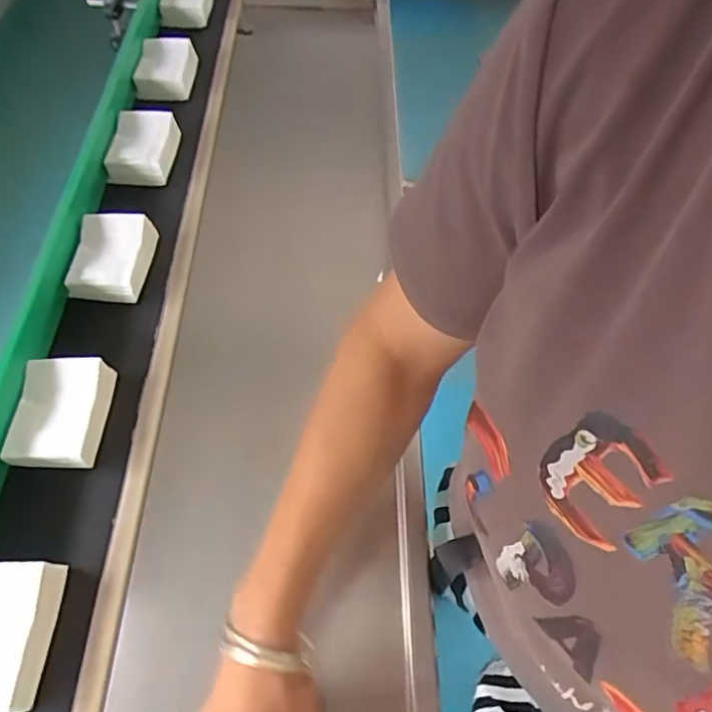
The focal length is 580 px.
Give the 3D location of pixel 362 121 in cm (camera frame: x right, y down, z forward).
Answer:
(1.4, -48.2, 120.2)

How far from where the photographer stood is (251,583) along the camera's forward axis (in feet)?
1.181

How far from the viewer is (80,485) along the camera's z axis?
0.523 metres

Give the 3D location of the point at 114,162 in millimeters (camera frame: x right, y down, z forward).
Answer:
(-288, -230, 698)

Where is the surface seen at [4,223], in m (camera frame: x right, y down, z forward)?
(-0.849, -0.319, 1.417)

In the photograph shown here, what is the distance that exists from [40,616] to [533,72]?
0.494 metres

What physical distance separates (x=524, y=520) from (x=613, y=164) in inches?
5.41

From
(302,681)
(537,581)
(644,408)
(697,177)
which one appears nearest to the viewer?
(697,177)

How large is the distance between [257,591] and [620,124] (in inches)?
12.32

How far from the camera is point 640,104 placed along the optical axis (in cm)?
17.8

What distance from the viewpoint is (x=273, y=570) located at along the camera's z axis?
0.363 m

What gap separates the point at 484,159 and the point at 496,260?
0.150ft

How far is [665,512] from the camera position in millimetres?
194

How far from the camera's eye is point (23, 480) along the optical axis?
0.520 m

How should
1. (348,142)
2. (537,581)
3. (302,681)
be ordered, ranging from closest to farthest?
(537,581) → (302,681) → (348,142)

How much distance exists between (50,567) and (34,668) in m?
0.072

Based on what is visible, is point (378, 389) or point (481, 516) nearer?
point (481, 516)

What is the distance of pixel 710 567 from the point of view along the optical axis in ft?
0.615

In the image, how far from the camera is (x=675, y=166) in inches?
6.85

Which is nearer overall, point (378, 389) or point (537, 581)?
point (537, 581)

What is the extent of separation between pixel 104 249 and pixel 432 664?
1.718ft

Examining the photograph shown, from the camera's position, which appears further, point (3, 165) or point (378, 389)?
point (3, 165)

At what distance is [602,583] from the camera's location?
216 millimetres
